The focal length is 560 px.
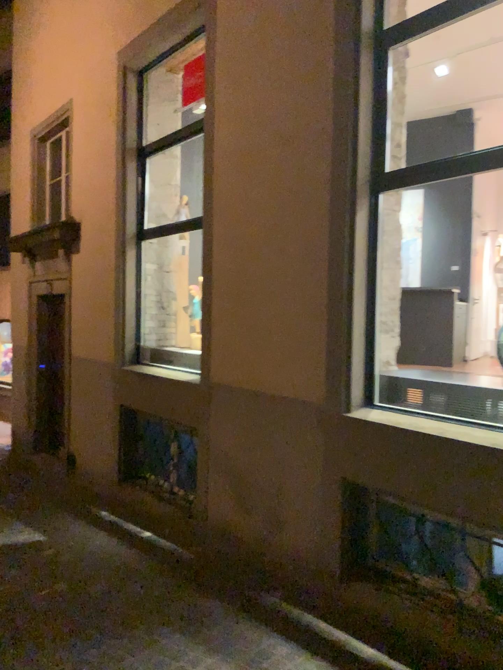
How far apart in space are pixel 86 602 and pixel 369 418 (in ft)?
6.75

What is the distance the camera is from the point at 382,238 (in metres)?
3.50

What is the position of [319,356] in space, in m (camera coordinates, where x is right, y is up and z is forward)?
(0.43, -0.18, 3.49)

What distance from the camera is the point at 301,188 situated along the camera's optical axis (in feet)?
11.9

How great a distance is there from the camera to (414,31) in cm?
317

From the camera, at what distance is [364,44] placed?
3289 millimetres

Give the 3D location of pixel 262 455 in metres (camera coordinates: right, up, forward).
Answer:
(0.08, -0.90, 3.94)

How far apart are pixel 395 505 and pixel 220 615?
1.19 meters

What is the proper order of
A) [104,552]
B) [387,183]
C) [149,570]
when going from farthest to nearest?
[104,552] → [149,570] → [387,183]

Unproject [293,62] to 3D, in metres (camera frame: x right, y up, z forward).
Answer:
(0.28, 1.74, 3.68)

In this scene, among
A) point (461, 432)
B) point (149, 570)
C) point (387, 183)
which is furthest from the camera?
point (149, 570)

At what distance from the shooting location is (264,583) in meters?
3.61

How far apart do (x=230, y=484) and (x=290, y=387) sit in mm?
1044

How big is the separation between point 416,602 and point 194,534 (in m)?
2.00

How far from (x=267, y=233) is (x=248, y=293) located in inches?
18.0

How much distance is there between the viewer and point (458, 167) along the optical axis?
9.49ft

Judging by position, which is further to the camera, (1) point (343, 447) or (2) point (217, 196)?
(2) point (217, 196)

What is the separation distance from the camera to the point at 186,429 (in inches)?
190

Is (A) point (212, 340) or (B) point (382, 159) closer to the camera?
(B) point (382, 159)

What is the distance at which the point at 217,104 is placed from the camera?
4367mm

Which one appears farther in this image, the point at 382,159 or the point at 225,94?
the point at 225,94

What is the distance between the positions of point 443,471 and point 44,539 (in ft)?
10.6

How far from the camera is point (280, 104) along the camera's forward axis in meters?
3.78
